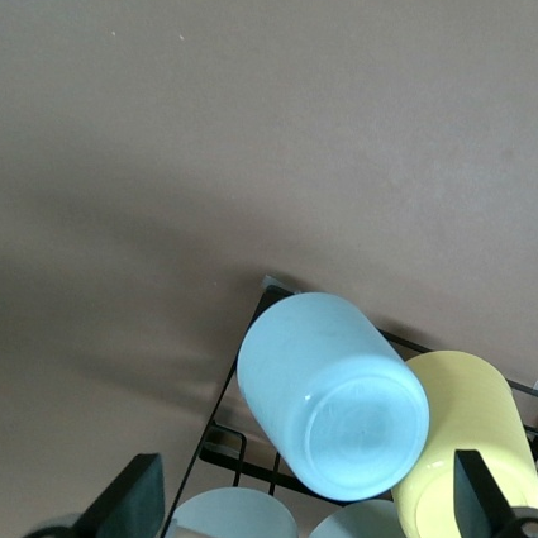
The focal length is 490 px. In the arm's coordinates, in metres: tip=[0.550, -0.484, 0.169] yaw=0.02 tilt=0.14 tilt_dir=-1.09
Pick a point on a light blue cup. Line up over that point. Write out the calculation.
Light blue cup: pixel (331, 393)
Where the gripper would land: (310, 428)
Offset right in the image ≈ 0.007 m
Offset up in the image ≈ 0.013 m
Image right, in the arm's axes = (cos(yaw), sin(yaw)) = (cos(0.02), sin(0.02)) = (1.000, 0.020)
Image up, in the arm's axes = (-sin(yaw), cos(yaw)) = (-0.020, 1.000)
Move = offset right * image right + offset up * image up = 0.007 * (1.000, 0.020) + 0.013 * (-0.020, 1.000) = (0.007, 0.013) m
Goal = tip + move = (0.550, -0.484) + (0.007, 0.013) = (0.557, -0.471) m
Length of the move = sqrt(0.007^2 + 0.013^2) = 0.015 m
Lined up before moving (within 0.02 m)? 0.015 < 0.02, so yes
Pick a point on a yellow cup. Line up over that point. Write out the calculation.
Yellow cup: pixel (474, 412)
Where the gripper would land: (310, 428)
Offset right in the image ≈ 0.075 m
Offset up in the image ≈ -0.015 m (measured in the arm's xy plane; from this camera angle, the point appears above the landing spot)
Image right, in the arm's axes = (cos(yaw), sin(yaw)) = (cos(0.02), sin(0.02)) = (1.000, 0.020)
Image up, in the arm's axes = (-sin(yaw), cos(yaw)) = (-0.020, 1.000)
Move = offset right * image right + offset up * image up = 0.075 * (1.000, 0.020) + (-0.015) * (-0.020, 1.000) = (0.075, -0.013) m
Goal = tip + move = (0.550, -0.484) + (0.075, -0.013) = (0.625, -0.497) m
Length of the move = sqrt(0.075^2 + (-0.013)^2) = 0.076 m
Lined up before moving (within 0.02 m)? 0.076 >= 0.02, so no
